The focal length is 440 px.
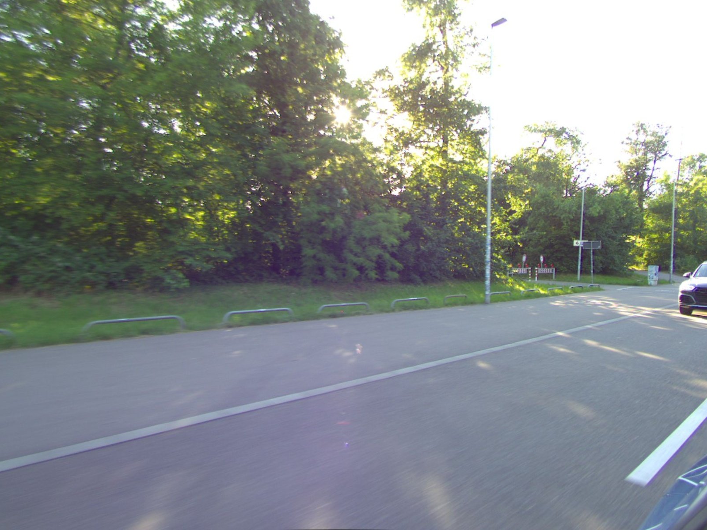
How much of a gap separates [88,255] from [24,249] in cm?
152

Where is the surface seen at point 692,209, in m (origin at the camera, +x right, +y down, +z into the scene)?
(38.89, -6.20, 51.58)

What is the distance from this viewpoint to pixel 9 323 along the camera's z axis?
9.00 metres

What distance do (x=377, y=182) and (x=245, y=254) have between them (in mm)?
6860

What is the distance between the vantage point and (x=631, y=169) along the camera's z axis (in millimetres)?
72430

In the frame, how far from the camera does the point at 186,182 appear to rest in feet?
43.1

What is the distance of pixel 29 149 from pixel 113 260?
383 cm

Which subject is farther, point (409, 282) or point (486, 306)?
point (409, 282)

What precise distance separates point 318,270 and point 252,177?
4757mm

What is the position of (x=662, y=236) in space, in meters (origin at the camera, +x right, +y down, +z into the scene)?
(38.60, -3.46, 56.15)

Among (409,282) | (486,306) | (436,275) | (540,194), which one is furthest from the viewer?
(540,194)

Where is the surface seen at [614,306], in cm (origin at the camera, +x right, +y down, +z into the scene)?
(880, 135, 1510)

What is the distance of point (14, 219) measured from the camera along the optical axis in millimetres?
11876

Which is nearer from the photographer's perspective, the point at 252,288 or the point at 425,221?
the point at 252,288

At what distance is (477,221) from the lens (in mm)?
26197

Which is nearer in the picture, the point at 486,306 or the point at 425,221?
the point at 486,306

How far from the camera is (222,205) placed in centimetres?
1617

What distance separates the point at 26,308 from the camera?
408 inches

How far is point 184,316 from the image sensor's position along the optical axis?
10526 mm

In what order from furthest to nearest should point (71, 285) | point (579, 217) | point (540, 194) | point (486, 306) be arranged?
1. point (540, 194)
2. point (579, 217)
3. point (486, 306)
4. point (71, 285)

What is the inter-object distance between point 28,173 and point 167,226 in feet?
12.5

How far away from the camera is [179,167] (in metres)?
13.5

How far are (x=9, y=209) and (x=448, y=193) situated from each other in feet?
62.8
